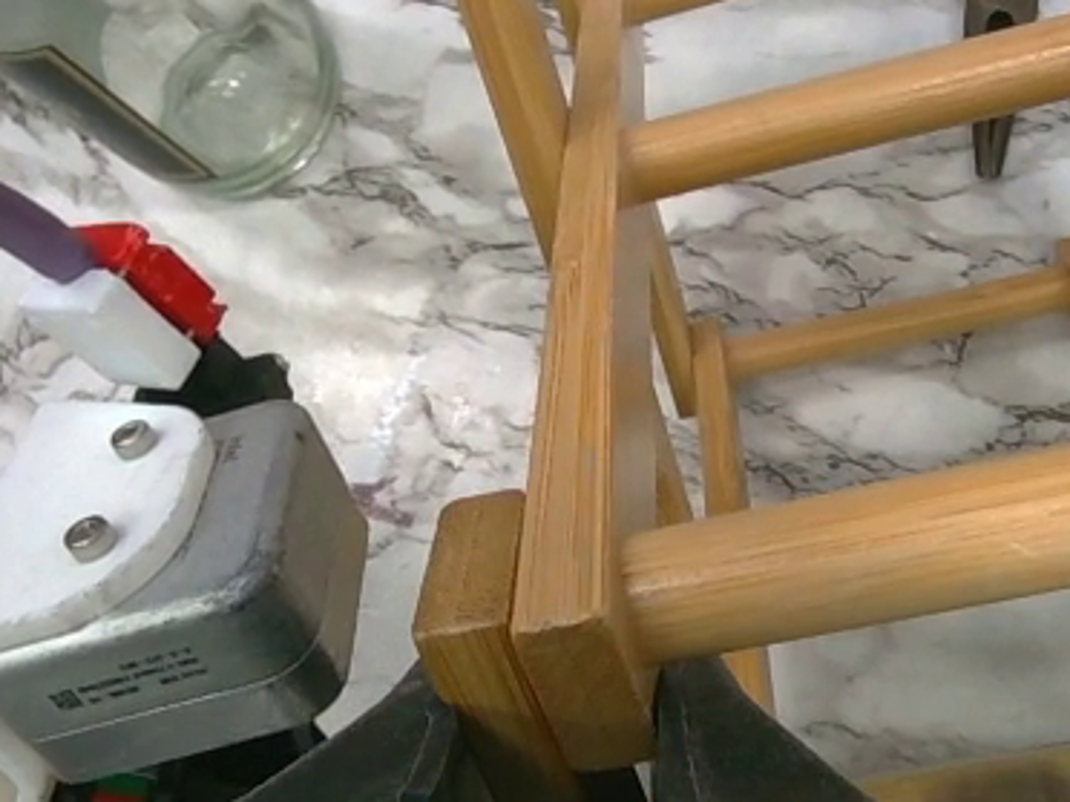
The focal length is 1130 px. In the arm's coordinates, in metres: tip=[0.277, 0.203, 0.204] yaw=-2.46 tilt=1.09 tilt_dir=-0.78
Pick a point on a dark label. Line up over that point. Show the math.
Dark label: pixel (50, 73)
Spot straight below the gripper: (586, 630)
Offset right in the image ≈ -0.168 m
Offset up in the image ≈ 0.158 m
Image right, in the arm's axes = (cos(yaw), sin(yaw)) = (cos(-2.46), sin(-2.46)) = (-0.777, -0.630)
Image up, in the arm's axes = (-sin(yaw), cos(yaw)) = (0.630, -0.777)
Move = offset right * image right + offset up * image up = -0.168 * (-0.777, -0.630) + 0.158 * (0.630, -0.777) = (0.230, -0.017) m
Target = tip + move = (0.277, 0.203) + (0.230, -0.017) = (0.507, 0.186) m
Distance to move = sqrt(0.230^2 + (-0.017)^2) = 0.231 m
Lined up before moving (within 0.02 m)? 0.231 >= 0.02, so no
